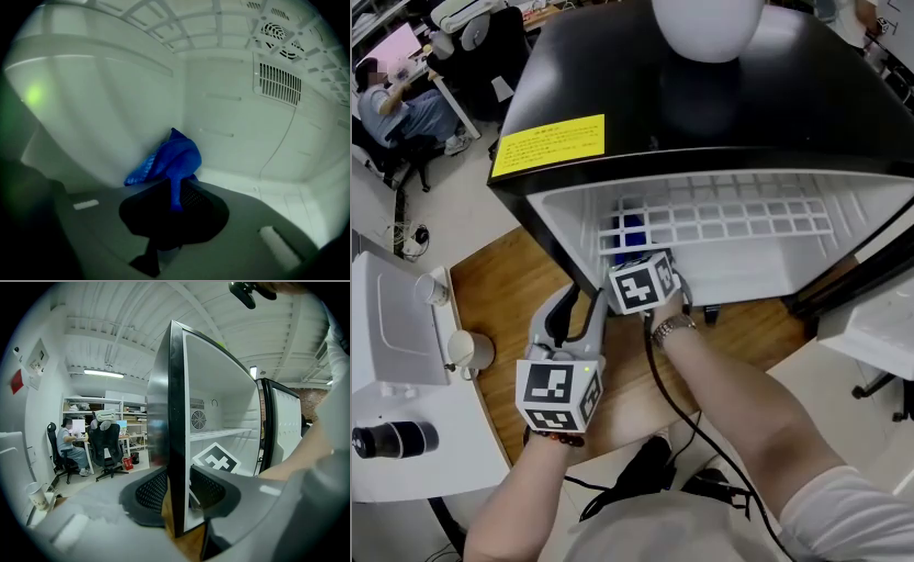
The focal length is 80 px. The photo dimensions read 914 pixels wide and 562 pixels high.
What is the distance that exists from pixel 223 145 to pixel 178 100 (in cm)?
11.1

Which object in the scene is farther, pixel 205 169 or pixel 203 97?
pixel 205 169

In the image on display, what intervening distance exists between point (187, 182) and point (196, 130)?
9.0 cm

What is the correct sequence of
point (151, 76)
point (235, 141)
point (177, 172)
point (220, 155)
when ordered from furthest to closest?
point (220, 155), point (235, 141), point (177, 172), point (151, 76)

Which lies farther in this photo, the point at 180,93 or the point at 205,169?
the point at 205,169

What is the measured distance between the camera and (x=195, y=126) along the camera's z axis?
14.7 centimetres

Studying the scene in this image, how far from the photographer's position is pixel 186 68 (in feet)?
0.371

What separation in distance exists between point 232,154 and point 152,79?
0.170 m

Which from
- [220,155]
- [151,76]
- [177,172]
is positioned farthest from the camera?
[220,155]

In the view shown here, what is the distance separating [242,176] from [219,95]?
0.157m

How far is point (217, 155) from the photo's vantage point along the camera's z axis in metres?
0.148

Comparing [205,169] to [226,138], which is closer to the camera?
[226,138]

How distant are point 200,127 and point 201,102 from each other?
0.043 meters

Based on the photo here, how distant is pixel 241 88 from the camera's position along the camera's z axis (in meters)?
0.092

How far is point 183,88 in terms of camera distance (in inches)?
5.05

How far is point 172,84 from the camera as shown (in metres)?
0.111

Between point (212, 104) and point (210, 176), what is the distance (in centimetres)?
13.1

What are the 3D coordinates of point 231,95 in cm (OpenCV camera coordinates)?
(8.6, -6.6, 10.3)

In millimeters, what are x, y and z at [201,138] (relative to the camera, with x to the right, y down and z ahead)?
(48, -3, 150)

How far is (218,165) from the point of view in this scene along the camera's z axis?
0.503 feet

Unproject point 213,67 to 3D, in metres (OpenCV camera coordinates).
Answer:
(0.059, -0.111, 0.096)

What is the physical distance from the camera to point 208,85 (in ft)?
0.365

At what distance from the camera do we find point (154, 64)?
7.4 centimetres
